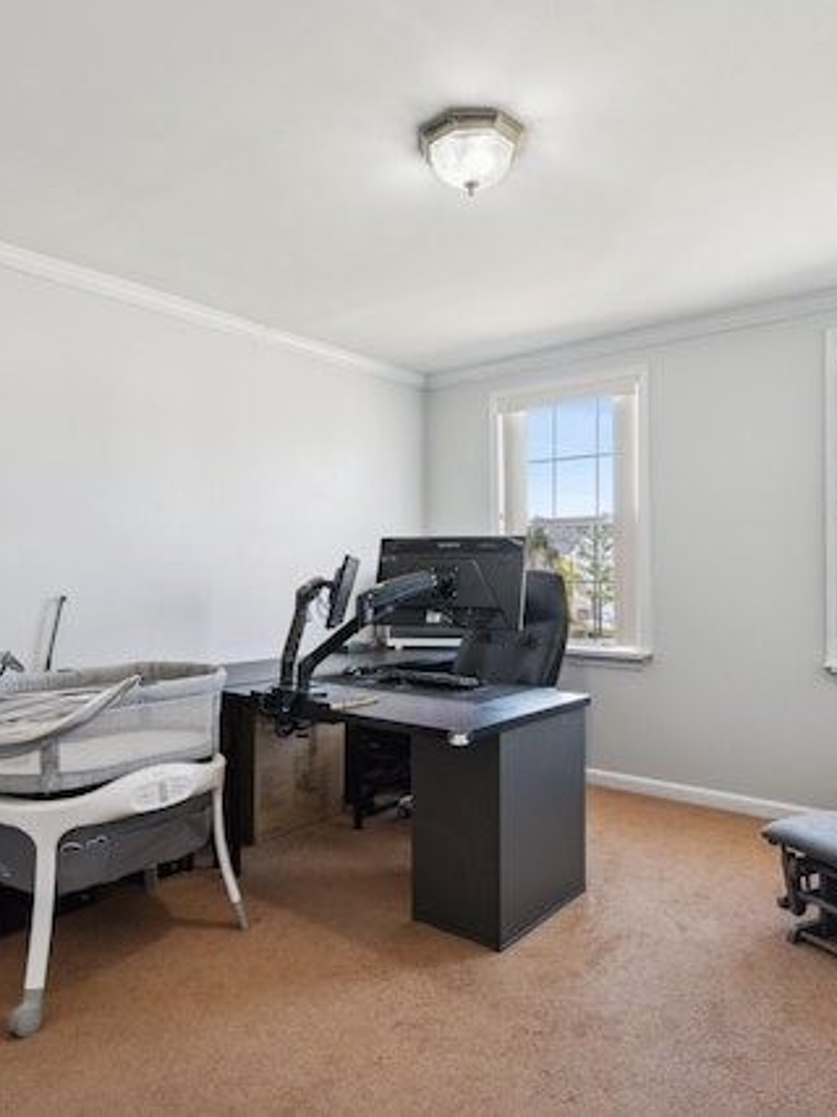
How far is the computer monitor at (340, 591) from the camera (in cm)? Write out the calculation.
Edge pixels: (350, 554), (330, 629)
Physical size ~ 28.7 cm
Size in the image = sqrt((350 - 330)**2 + (629 - 554)**2) = 78 px
Focal length ~ 770 px
Distance from the camera = focal length * physical size / size in the image = 770 * 28.7 / 78 = 283.3 cm
